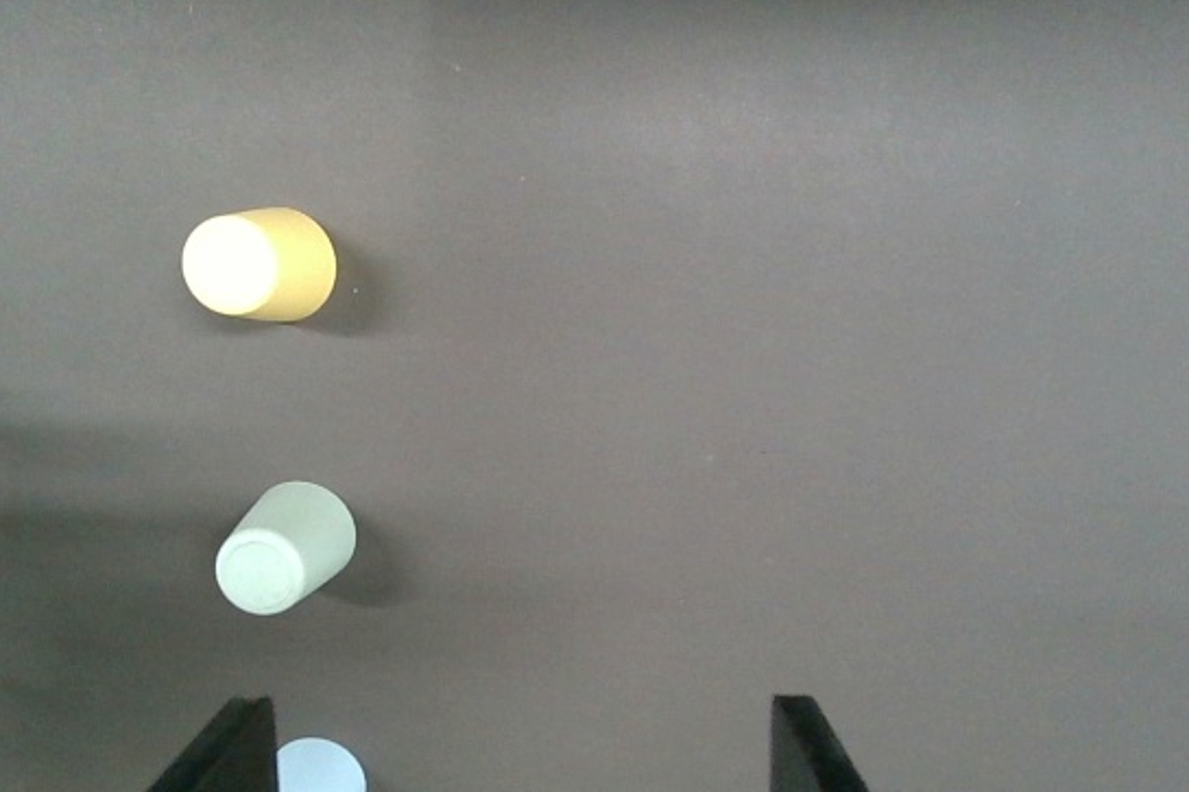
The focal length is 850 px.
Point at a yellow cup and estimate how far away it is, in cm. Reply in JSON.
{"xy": [262, 262], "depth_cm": 48.8}
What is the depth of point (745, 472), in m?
0.59
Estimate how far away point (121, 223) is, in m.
0.57
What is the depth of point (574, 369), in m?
0.58
